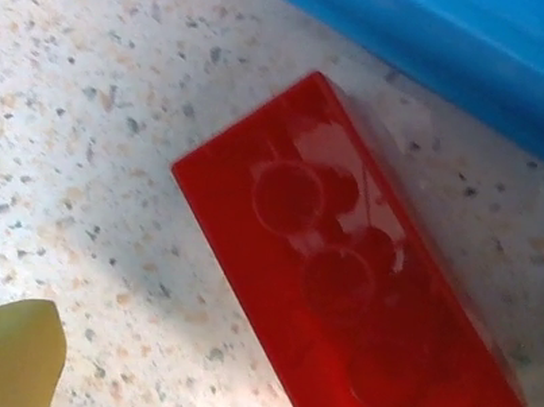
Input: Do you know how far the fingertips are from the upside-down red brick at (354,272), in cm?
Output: About 1.6 centimetres.
